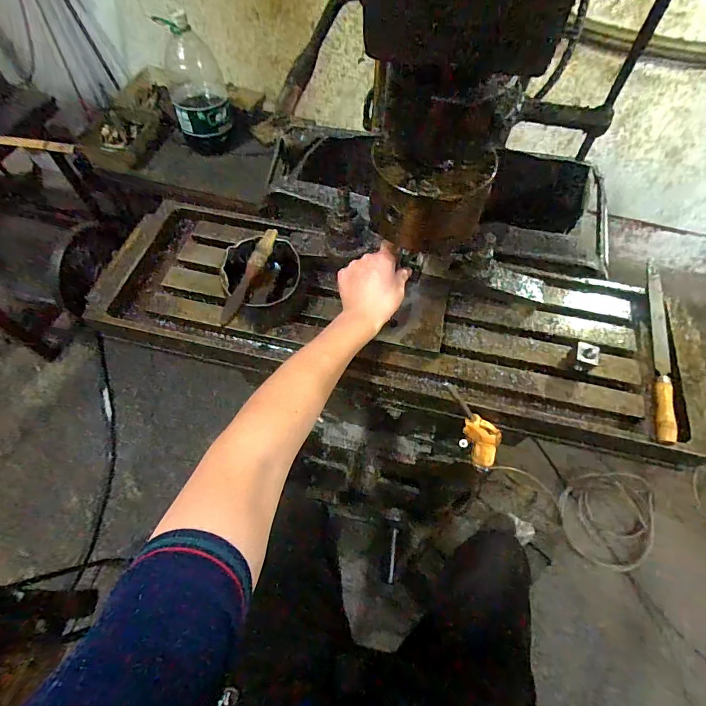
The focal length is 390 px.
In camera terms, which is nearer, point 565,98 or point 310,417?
point 310,417

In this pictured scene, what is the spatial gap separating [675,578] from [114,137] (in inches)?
93.96

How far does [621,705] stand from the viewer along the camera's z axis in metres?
1.018

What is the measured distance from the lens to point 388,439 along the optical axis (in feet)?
2.057

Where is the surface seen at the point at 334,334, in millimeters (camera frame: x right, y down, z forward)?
(-20, -19, 412)

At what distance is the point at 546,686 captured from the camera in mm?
1045

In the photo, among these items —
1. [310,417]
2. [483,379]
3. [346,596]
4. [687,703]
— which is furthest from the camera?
[687,703]

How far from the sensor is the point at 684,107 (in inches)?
49.58

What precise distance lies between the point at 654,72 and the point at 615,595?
156.9cm

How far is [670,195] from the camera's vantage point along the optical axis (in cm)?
151.4

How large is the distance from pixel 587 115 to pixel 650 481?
137.7 centimetres

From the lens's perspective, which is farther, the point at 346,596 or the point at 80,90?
the point at 80,90

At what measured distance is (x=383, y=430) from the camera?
0.624 meters

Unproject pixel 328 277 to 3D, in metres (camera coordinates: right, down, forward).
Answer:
(-0.034, -0.108, 0.561)

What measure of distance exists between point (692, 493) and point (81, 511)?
165.4 centimetres

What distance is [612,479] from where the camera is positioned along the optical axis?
1270 millimetres

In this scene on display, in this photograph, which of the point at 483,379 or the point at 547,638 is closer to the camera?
the point at 483,379

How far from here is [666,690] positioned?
1019 mm

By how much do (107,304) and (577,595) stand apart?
1381 millimetres

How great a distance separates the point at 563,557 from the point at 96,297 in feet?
4.401

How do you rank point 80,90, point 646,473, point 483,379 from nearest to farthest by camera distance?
point 483,379, point 646,473, point 80,90

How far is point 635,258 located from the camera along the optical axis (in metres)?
1.807

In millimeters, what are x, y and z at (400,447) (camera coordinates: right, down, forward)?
(77, 154, 637)
